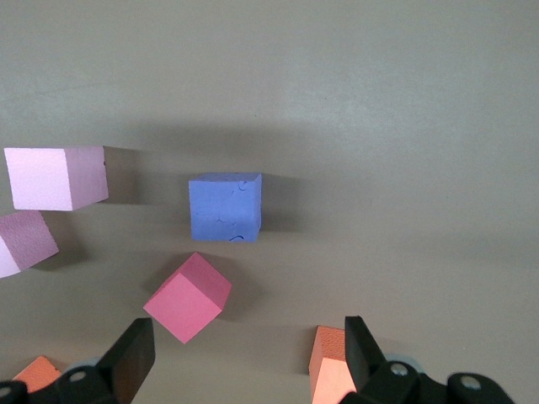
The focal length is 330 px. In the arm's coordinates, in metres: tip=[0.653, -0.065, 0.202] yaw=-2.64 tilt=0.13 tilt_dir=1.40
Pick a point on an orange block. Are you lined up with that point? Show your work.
Orange block: at (332, 383)
Going straight down, the gripper lands at: (274, 217)
Gap right in the picture ≈ 0.063 m
Gap up in the picture ≈ -0.167 m
Picture right, in the arm's axes = (cos(yaw), sin(yaw)) = (cos(-2.64), sin(-2.64)) = (-0.877, -0.481)
Picture up, in the arm's axes = (-sin(yaw), cos(yaw)) = (0.481, -0.877)
Move = gap right · picture right + gap up · picture up = 0.063 · (-0.877, -0.481) + (-0.167) · (0.481, -0.877) = (-0.136, 0.116) m
Goal = tip + move = (0.653, -0.065) + (-0.136, 0.116) = (0.517, 0.051) m
Length of the move = √((-0.136)² + 0.116²) = 0.179 m
Lined up (within 0.02 m)? 0.179 ≥ 0.02, so no
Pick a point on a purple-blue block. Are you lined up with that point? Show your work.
Purple-blue block: at (225, 199)
Going straight down, the gripper lands at: (274, 217)
Gap right in the picture ≈ -0.042 m
Gap up in the picture ≈ 0.032 m
Picture right, in the arm's axes = (cos(yaw), sin(yaw)) = (cos(-2.64), sin(-2.64)) = (-0.877, -0.481)
Picture up, in the arm's axes = (-sin(yaw), cos(yaw)) = (0.481, -0.877)
Move = gap right · picture right + gap up · picture up = -0.042 · (-0.877, -0.481) + 0.032 · (0.481, -0.877) = (0.052, -0.008) m
Goal = tip + move = (0.653, -0.065) + (0.052, -0.008) = (0.705, -0.073) m
Length of the move = √(0.052² + (-0.008)²) = 0.053 m
Lined up (within 0.02 m)? 0.053 ≥ 0.02, so no
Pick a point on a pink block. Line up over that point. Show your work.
Pink block: at (191, 298)
Going straight down, the gripper lands at: (274, 217)
Gap right in the picture ≈ -0.081 m
Gap up in the picture ≈ -0.070 m
Picture right, in the arm's axes = (cos(yaw), sin(yaw)) = (cos(-2.64), sin(-2.64)) = (-0.877, -0.481)
Picture up, in the arm's axes = (-sin(yaw), cos(yaw)) = (0.481, -0.877)
Move = gap right · picture right + gap up · picture up = -0.081 · (-0.877, -0.481) + (-0.070) · (0.481, -0.877) = (0.037, 0.100) m
Goal = tip + move = (0.653, -0.065) + (0.037, 0.100) = (0.690, 0.035) m
Length of the move = √(0.037² + 0.100²) = 0.107 m
Lined up to begin with (within 0.02 m)? 0.107 ≥ 0.02, so no
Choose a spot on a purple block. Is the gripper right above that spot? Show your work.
Purple block: at (27, 241)
Going straight down, the gripper lands at: (274, 217)
Gap right in the picture ≈ -0.267 m
Gap up in the picture ≈ -0.019 m
Picture right, in the arm's axes = (cos(yaw), sin(yaw)) = (cos(-2.64), sin(-2.64)) = (-0.877, -0.481)
Picture up, in the arm's axes = (-sin(yaw), cos(yaw)) = (0.481, -0.877)
Move = gap right · picture right + gap up · picture up = -0.267 · (-0.877, -0.481) + (-0.019) · (0.481, -0.877) = (0.225, 0.145) m
Goal = tip + move = (0.653, -0.065) + (0.225, 0.145) = (0.878, 0.080) m
Length of the move = √(0.225² + 0.145²) = 0.268 m
Lined up (within 0.02 m)? 0.268 ≥ 0.02, so no
